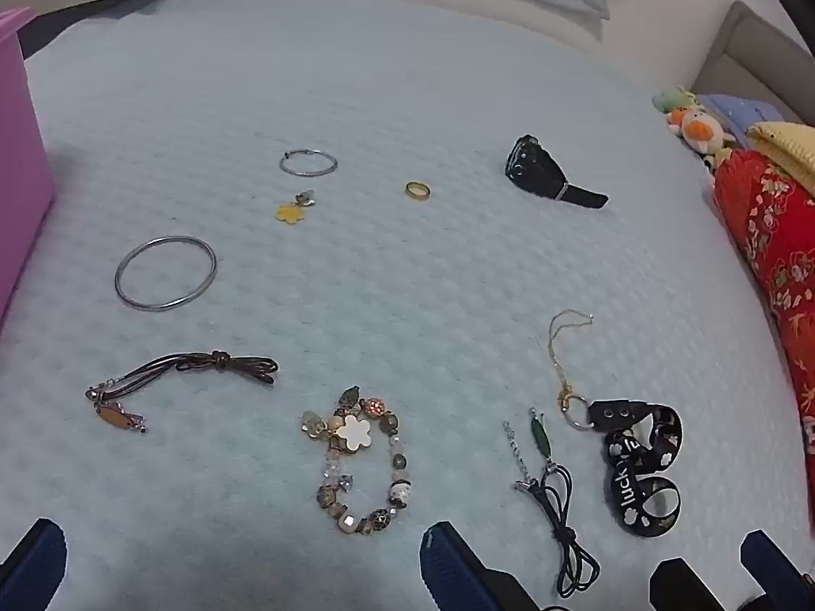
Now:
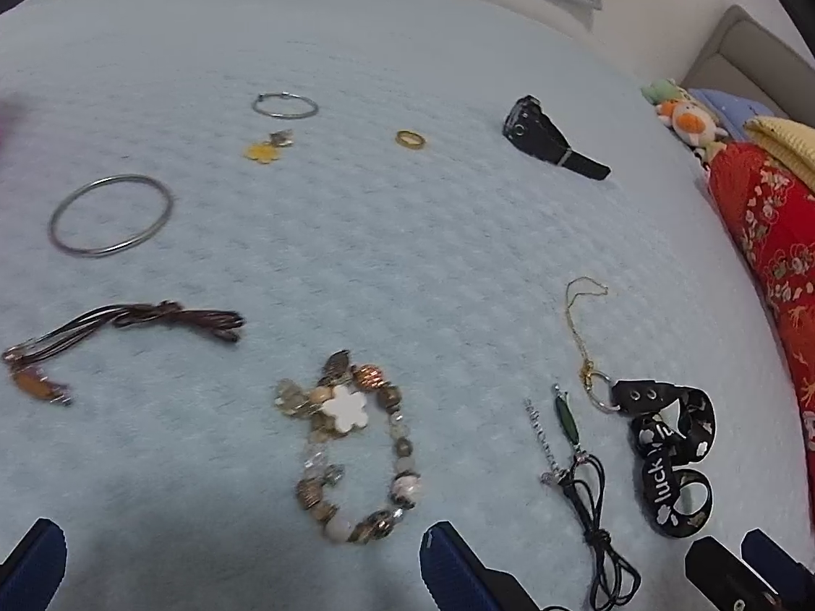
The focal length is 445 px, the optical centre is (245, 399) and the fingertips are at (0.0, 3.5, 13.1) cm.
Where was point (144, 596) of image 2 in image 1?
[207, 575]
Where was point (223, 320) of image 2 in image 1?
[263, 366]
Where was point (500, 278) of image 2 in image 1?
[490, 320]
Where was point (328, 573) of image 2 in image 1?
[341, 556]
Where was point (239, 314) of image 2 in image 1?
[274, 360]
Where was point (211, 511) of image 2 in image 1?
[256, 511]
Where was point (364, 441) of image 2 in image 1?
[369, 457]
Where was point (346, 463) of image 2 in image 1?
[355, 474]
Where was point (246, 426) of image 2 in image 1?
[281, 448]
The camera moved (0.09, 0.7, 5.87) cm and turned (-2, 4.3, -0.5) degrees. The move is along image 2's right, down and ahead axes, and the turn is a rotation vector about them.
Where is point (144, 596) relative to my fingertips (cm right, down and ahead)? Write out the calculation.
In image 1: (207, 575)
Lens distortion: too large to triangulate
Depth by eye ≈ 14.5 cm
Right of the camera ≈ -3.6 cm
Down from the camera ≈ 7.1 cm
Offset = (right, down, depth) - fingertips = (-3.6, 7.1, 14.5) - (0.0, 3.5, 13.1) = (-3.6, 3.6, 1.4) cm
Between the fingers? no
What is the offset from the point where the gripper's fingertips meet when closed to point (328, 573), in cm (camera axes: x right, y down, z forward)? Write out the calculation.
In image 1: (341, 556)
Lens distortion: too large to triangulate
Depth by eye ≈ 15.1 cm
Right of the camera ≈ 3.0 cm
Down from the camera ≈ 6.3 cm
Offset = (right, down, depth) - fingertips = (3.0, 6.3, 15.1) - (0.0, 3.5, 13.1) = (3.0, 2.8, 2.0) cm
Between the fingers? no
